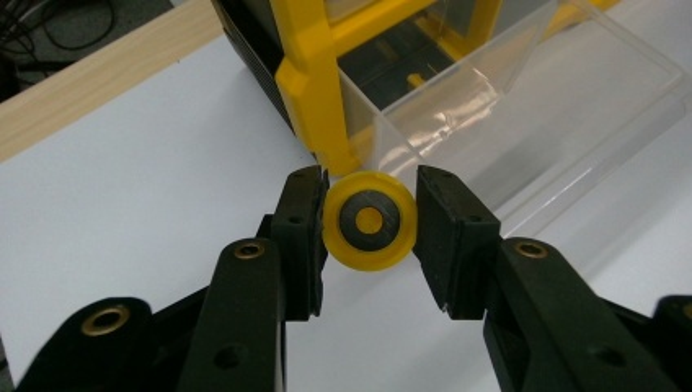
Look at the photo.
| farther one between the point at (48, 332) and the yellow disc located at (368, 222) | The point at (48, 332) |
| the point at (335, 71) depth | 159 mm |
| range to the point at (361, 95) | 158 mm |
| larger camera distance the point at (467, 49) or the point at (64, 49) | The point at (64, 49) |
